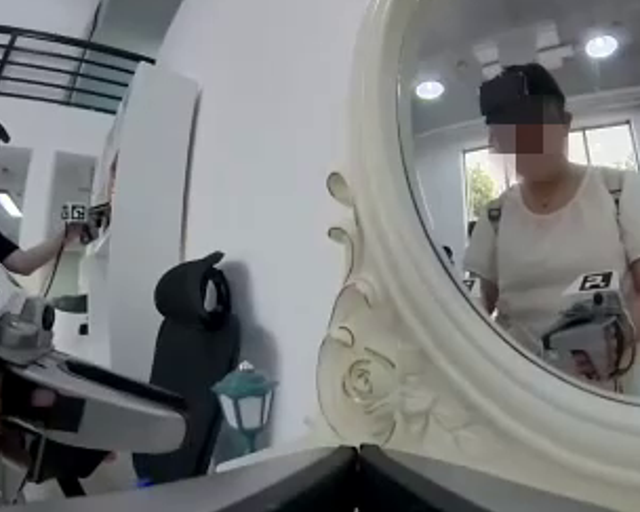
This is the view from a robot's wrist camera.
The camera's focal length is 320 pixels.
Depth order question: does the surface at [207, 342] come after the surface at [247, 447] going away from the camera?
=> yep
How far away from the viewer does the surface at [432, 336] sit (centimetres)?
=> around 24.9 cm
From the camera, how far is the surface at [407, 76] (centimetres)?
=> around 34.2 cm
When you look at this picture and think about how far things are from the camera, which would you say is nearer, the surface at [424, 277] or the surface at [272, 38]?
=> the surface at [424, 277]
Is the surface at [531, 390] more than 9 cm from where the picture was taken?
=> yep
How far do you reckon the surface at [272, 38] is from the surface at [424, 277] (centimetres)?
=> around 83.4 cm
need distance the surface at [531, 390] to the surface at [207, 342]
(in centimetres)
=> around 60.8 cm
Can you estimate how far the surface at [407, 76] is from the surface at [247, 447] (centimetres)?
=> around 50.2 cm
